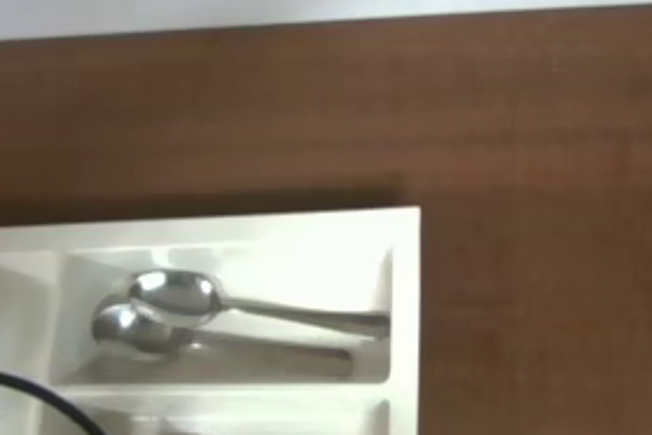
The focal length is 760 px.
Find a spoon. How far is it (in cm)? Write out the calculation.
Position in the image: (134, 335)
Opposite edges: (92, 319), (340, 378)
Apparent size = sqrt((340 - 92)^2 + (378 - 319)^2) = 255 px
Physical size: about 18.4 cm
Distance = focal length * physical size / apparent size = 760 * 18.4 / 255 = 54.8 cm
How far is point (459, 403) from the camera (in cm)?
50.7
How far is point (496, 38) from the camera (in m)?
0.59
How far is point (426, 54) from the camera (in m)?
0.60
